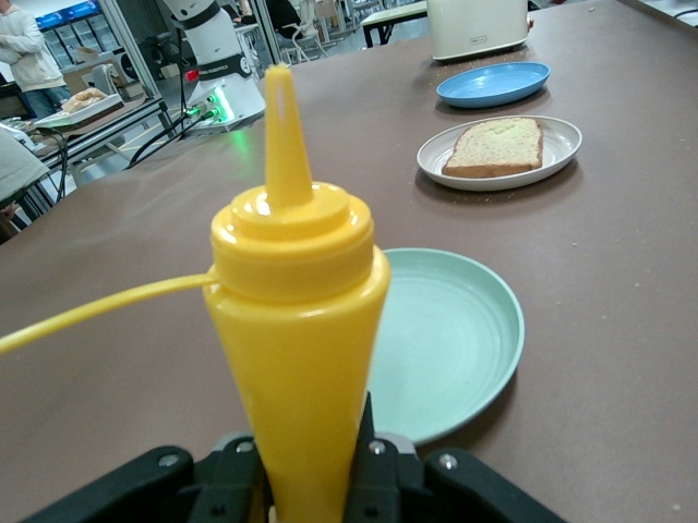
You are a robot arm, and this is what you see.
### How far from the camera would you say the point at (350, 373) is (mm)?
98 millimetres

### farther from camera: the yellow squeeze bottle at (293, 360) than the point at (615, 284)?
No

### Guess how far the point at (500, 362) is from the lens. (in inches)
11 inches

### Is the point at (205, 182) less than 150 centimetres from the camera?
Yes

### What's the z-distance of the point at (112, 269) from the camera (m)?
0.56 metres

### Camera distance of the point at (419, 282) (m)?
0.37 metres

